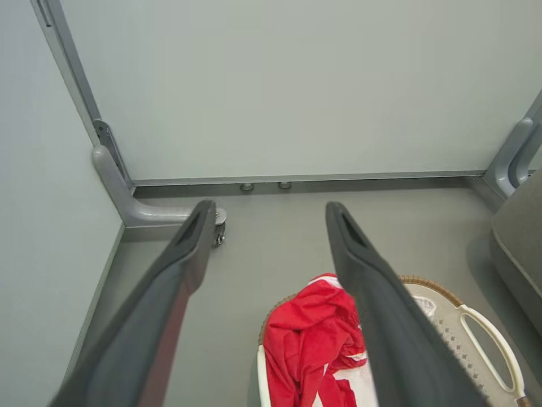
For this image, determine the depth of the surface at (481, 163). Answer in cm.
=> 72.9 cm
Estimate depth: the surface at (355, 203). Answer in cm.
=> 74.2 cm
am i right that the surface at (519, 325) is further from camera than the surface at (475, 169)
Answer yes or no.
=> no
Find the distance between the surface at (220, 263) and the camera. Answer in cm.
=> 59.2 cm
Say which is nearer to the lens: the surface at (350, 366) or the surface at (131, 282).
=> the surface at (350, 366)
